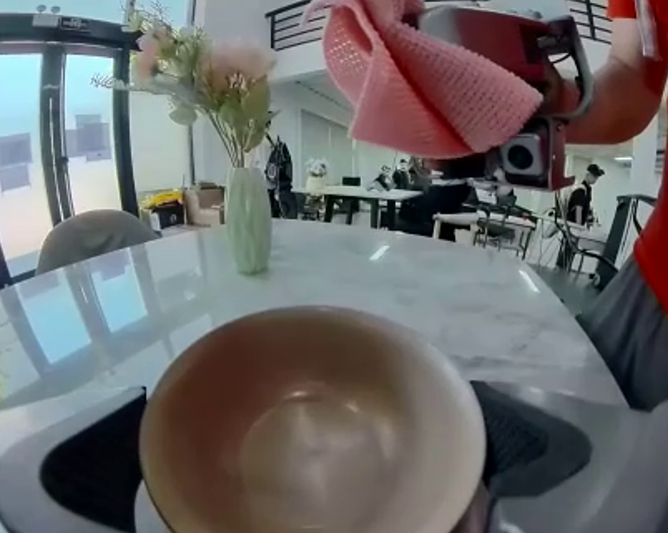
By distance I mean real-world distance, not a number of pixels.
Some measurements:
The direct distance between pixel column 158, row 117 and pixel column 308, row 387 works out to 362.7 cm.
Between pixel column 137, row 276 and pixel column 100, row 374, the distance is 20.6 cm.
Pixel column 105, row 317 has a depth from the camera of 19.8 cm.
The straight-line distance between pixel column 321, row 386 and pixel column 105, row 317 is 24.0 cm.
The camera's distance to pixel column 321, row 386 comes out to 12.9 cm.
Of pixel column 137, row 276 and pixel column 158, row 117, the camera is farther from pixel column 158, row 117.
The photo places pixel column 308, row 387 at a depth of 12.8 cm.
